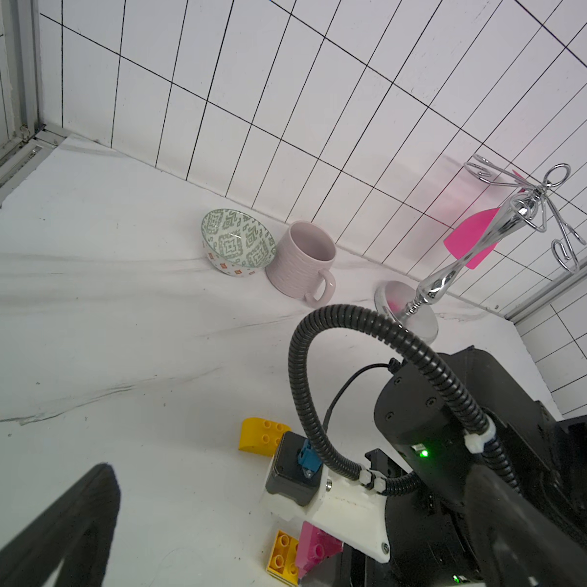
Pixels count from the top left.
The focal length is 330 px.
Is the lilac mug at (299,267) on the gripper's line, within 4.4cm? Yes or no?
Answer: no
How much reach is still needed along the approach axis to get level with the lilac mug at (299,267)? (Unit: centimeters) Roughly is fine. Just the number.
Answer: 41
